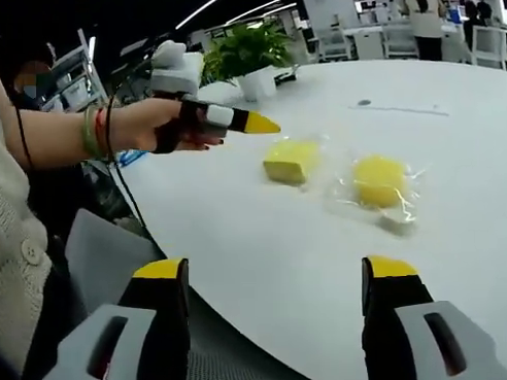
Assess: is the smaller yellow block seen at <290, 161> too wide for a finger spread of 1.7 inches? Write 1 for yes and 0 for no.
1
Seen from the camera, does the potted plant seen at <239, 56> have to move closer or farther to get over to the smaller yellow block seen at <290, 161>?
closer
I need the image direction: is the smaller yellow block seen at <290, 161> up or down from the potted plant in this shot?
down
